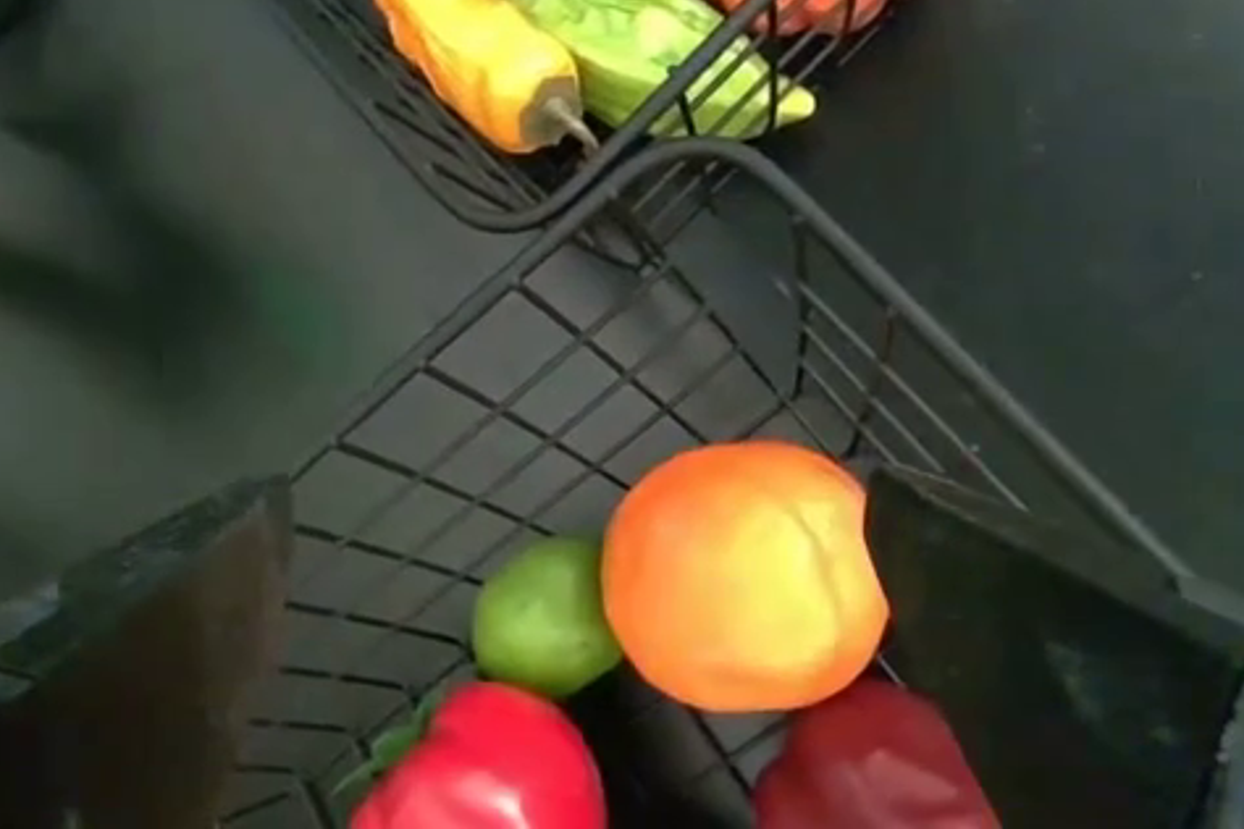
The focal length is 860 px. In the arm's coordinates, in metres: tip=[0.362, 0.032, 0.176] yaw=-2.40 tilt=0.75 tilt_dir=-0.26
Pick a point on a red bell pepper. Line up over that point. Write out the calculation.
Red bell pepper: at (870, 772)
Going straight down, the gripper lands at: (766, 541)
Offset right in the image ≈ 0.017 m
Offset up in the image ≈ -0.052 m
Image right, in the arm's axes = (cos(yaw), sin(yaw)) = (cos(-2.40), sin(-2.40)) = (-0.737, -0.675)
Image up, in the arm's axes = (-sin(yaw), cos(yaw)) = (0.675, -0.737)
Move = offset right × image right + offset up × image up = 0.017 × (-0.737, -0.675) + (-0.052) × (0.675, -0.737) = (-0.048, 0.027) m
Goal = tip + move = (0.362, 0.032) + (-0.048, 0.027) = (0.314, 0.059) m
Length of the move = √((-0.048)² + 0.027²) = 0.055 m
Already lined up (within 0.02 m)? 0.055 ≥ 0.02, so no
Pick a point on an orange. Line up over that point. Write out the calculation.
Orange: at (746, 607)
Going straight down, the gripper lands at: (766, 541)
Offset right in the image ≈ -0.006 m
Offset up in the image ≈ -0.016 m
Image right, in the arm's axes = (cos(yaw), sin(yaw)) = (cos(-2.40), sin(-2.40)) = (-0.737, -0.675)
Image up, in the arm's axes = (-sin(yaw), cos(yaw)) = (0.675, -0.737)
Move = offset right × image right + offset up × image up = -0.006 × (-0.737, -0.675) + (-0.016) × (0.675, -0.737) = (-0.006, 0.016) m
Goal = tip + move = (0.362, 0.032) + (-0.006, 0.016) = (0.356, 0.048) m
Length of the move = √((-0.006)² + 0.016²) = 0.017 m
Already lined up (within 0.02 m)? 0.017 < 0.02, so yes
